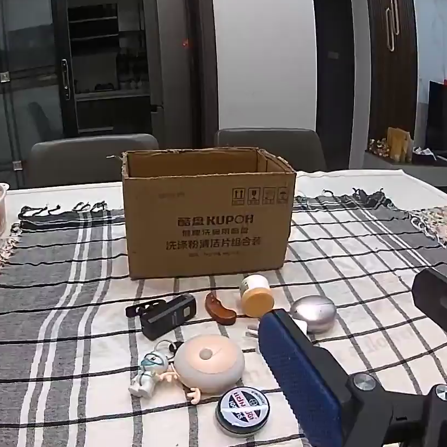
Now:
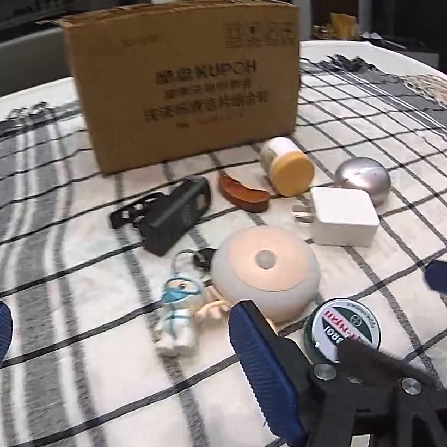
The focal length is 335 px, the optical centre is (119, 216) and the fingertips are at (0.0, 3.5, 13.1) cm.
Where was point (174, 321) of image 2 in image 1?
[142, 377]
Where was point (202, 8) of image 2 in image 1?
[217, 176]
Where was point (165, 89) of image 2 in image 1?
[183, 229]
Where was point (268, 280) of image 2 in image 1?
[202, 366]
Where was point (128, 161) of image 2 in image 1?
[150, 273]
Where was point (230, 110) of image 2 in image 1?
[229, 248]
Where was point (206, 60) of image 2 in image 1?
[215, 213]
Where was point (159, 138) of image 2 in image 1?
[175, 261]
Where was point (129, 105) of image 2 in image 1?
[156, 237]
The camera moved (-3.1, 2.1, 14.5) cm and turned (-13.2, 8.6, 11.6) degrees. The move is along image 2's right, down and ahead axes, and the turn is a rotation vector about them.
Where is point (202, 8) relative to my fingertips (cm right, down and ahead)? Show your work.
In image 1: (217, 176)
Lens distortion: too large to triangulate
Depth ≈ 24.0 cm
Right of the camera ≈ 7.0 cm
Down from the camera ≈ -17.7 cm
From the fingertips = (right, down, depth) - fingertips = (7.0, -17.7, 24.0) - (0.0, 3.5, 13.1) = (7.0, -21.2, 10.9) cm
Between the fingers? no
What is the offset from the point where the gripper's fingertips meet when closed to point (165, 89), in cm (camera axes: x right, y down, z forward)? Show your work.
In image 1: (183, 229)
Lens distortion: too large to triangulate
Depth ≈ 28.3 cm
Right of the camera ≈ 4.1 cm
Down from the camera ≈ -11.4 cm
From the fingertips = (right, down, depth) - fingertips = (4.1, -11.4, 28.3) - (0.0, 3.5, 13.1) = (4.1, -14.9, 15.2) cm
Between the fingers? no
